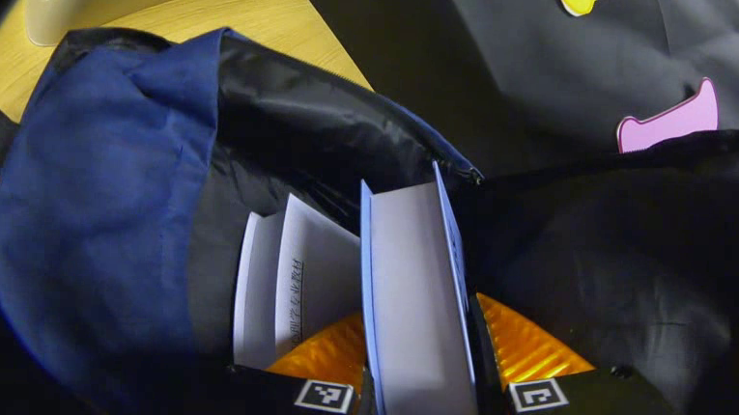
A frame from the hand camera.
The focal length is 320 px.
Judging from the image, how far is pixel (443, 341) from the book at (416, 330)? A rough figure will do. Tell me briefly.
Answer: Roughly 1cm.
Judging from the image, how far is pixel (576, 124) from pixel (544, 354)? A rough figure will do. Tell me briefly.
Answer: Roughly 46cm.
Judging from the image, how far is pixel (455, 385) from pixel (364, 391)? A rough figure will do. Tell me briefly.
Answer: Roughly 3cm.
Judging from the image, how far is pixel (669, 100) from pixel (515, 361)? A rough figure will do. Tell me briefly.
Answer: Roughly 58cm.
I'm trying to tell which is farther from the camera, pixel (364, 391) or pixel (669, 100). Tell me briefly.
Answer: The farther one is pixel (669, 100).
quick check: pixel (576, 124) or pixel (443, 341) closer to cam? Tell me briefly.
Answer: Pixel (443, 341) is the nearer one.
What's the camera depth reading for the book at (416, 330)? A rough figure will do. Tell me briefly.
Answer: I'd say 11cm.
